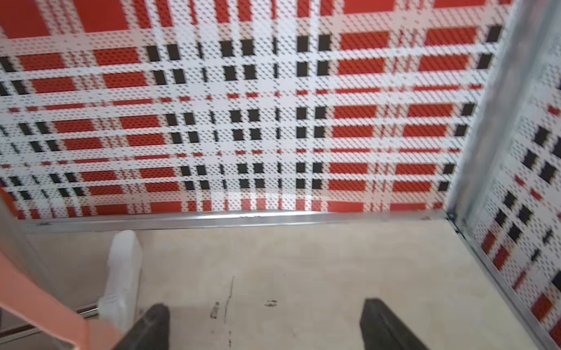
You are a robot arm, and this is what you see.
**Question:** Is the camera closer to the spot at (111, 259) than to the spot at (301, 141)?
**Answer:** Yes.

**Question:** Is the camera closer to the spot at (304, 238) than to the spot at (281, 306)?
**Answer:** No.

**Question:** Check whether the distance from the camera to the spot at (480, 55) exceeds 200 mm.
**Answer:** Yes.

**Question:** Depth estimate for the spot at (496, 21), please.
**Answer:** The camera is separated from the spot at (496, 21) by 378 mm.

